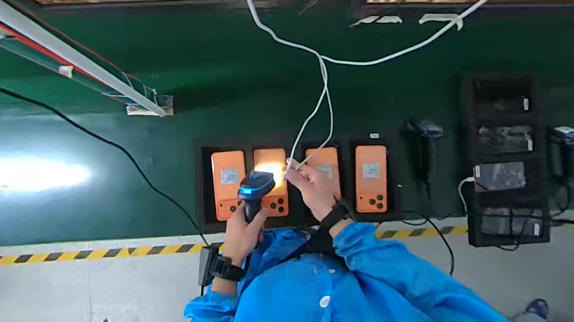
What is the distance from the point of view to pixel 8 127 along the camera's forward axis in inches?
30.34

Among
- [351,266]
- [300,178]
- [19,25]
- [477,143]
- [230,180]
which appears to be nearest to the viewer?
[19,25]

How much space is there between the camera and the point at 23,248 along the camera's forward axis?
1.473m

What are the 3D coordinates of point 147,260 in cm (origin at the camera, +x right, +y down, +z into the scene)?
(-74.7, 53.4, 148.0)

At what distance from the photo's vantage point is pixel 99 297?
1413mm

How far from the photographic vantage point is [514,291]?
1.498 meters

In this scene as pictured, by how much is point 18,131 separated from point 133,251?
880 mm

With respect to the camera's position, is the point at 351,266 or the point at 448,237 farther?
the point at 448,237

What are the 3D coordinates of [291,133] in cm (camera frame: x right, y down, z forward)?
(1.1, -6.4, 65.0)

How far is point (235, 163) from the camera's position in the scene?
665mm

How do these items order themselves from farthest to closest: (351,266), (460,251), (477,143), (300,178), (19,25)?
(460,251)
(477,143)
(300,178)
(351,266)
(19,25)

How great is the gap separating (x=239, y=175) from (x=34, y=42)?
0.418 meters

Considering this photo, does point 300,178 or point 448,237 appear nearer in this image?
point 300,178

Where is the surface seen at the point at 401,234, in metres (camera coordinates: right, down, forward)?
(0.570, 0.369, 1.380)

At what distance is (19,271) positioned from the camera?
57.88 inches

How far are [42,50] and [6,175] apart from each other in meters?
0.640

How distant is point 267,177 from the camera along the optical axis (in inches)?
22.17

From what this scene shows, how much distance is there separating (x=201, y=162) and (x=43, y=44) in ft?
1.101

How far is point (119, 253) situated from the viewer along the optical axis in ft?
4.791

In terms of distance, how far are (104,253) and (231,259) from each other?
53.08 inches

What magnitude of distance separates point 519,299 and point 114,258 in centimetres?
217.1

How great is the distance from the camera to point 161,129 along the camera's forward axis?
76.0 centimetres

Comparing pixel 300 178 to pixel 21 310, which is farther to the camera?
pixel 21 310
